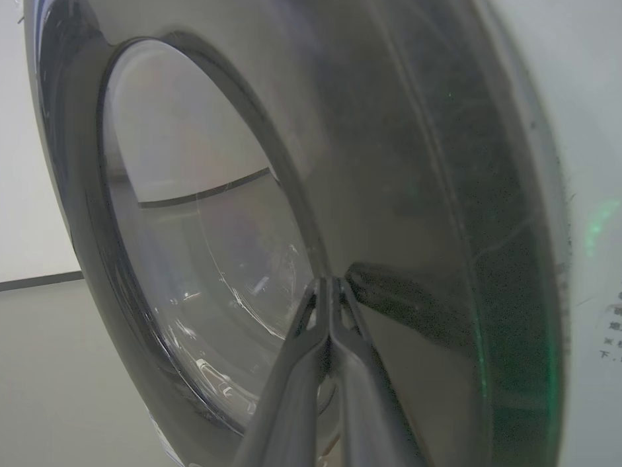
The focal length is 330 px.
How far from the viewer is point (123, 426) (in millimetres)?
672

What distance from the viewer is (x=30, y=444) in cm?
64.1

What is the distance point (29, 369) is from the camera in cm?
84.7

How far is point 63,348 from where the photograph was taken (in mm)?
904

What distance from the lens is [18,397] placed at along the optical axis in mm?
767

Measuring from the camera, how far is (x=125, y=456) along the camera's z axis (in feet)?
1.979

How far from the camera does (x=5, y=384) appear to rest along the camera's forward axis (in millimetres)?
798

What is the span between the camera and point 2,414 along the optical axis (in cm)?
72.2

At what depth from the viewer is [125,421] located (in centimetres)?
67.8
